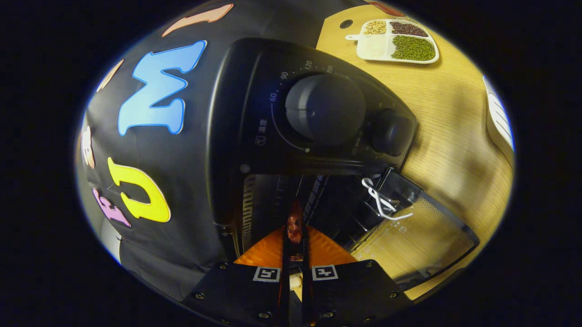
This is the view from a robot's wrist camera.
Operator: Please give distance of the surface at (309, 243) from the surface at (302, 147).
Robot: About 0.085 m.
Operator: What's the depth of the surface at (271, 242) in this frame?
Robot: Roughly 0.102 m.
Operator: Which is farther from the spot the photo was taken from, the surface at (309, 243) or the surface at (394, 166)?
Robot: The surface at (394, 166) is more distant.
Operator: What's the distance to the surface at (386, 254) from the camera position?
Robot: 0.130 m.
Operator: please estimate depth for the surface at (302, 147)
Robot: That's 0.070 m.
